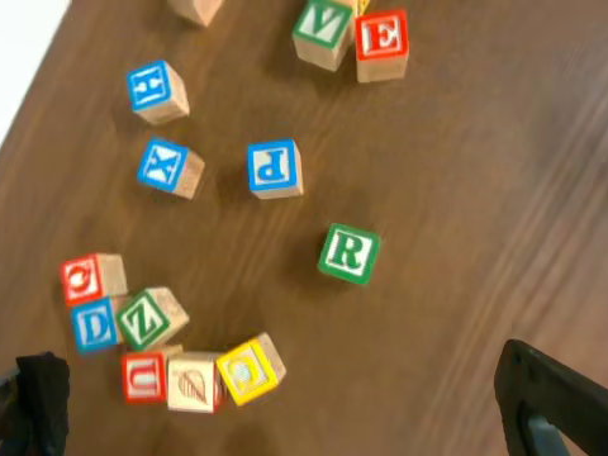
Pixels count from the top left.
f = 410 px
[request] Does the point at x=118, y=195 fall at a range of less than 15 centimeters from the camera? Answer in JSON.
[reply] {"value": false}
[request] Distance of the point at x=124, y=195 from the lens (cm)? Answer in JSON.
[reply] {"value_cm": 30.3}
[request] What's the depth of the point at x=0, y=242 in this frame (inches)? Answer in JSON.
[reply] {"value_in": 12.4}
